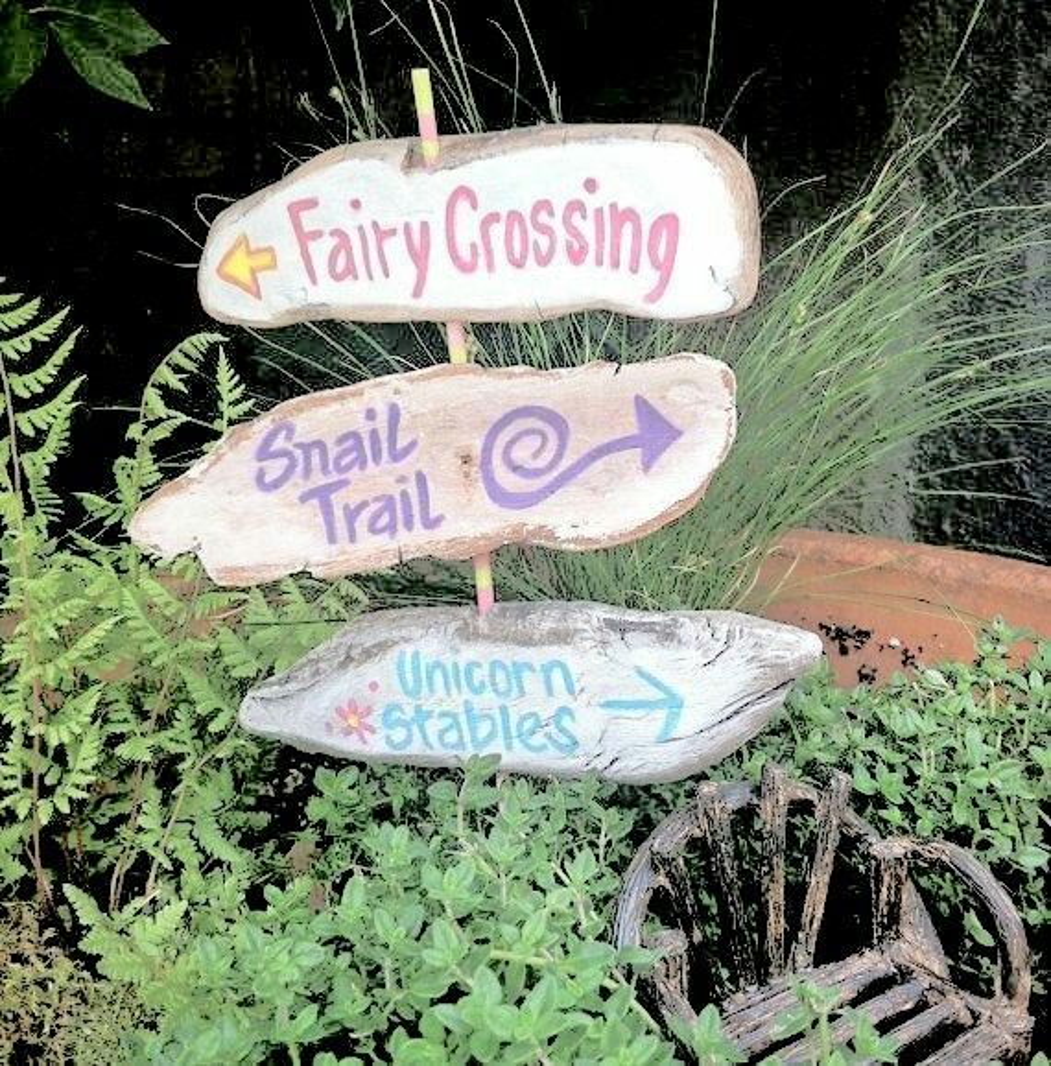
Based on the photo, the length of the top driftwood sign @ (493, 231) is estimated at 15.2 centimeters.
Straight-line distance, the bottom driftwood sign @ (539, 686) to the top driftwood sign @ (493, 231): 13.3 centimeters.
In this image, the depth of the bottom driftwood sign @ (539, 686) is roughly 57.1 centimeters.
